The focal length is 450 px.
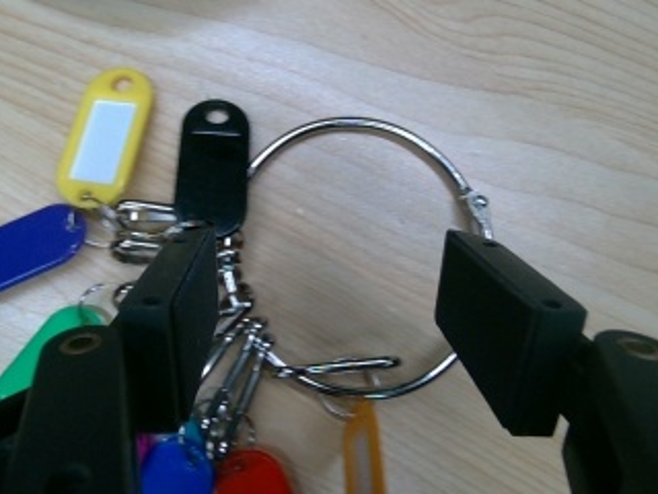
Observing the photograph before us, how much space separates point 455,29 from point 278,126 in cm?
6.9

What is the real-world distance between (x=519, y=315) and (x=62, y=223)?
0.397ft

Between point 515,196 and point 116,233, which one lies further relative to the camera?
point 515,196

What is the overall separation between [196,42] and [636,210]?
15.7 centimetres

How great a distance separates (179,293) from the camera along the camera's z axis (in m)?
0.07

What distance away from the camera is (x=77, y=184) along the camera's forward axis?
0.401ft

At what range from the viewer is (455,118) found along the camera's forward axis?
15.2 centimetres

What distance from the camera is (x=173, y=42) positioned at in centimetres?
14.0

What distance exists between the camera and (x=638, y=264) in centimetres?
15.8

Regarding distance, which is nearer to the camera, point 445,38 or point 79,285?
point 79,285

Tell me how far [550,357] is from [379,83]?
105 millimetres

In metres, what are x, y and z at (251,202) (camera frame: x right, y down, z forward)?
(-0.025, -0.014, 0.140)

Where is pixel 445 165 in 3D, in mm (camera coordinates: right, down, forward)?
(37, -26, 148)

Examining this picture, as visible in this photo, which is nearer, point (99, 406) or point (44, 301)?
point (99, 406)

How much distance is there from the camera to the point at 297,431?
137mm

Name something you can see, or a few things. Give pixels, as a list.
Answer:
- key ring (371, 252)

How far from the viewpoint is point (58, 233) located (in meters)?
0.12

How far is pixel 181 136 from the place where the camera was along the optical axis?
0.13 m
